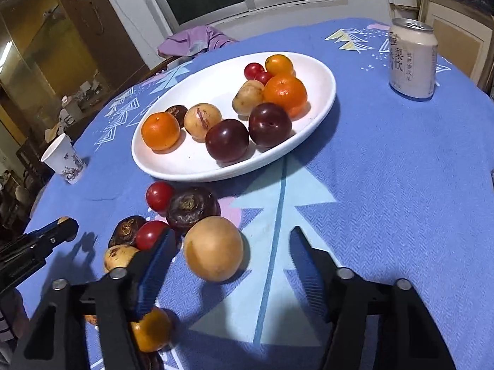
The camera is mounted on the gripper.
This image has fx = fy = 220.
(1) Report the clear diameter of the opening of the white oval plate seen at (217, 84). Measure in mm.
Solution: 248 mm.
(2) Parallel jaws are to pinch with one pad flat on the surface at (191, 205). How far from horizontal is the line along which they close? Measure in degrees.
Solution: 84°.
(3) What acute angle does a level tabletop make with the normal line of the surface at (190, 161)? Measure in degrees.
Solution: 84°.
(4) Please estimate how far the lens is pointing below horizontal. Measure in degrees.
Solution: 49°.
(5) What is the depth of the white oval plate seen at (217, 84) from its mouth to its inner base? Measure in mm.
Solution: 31 mm.
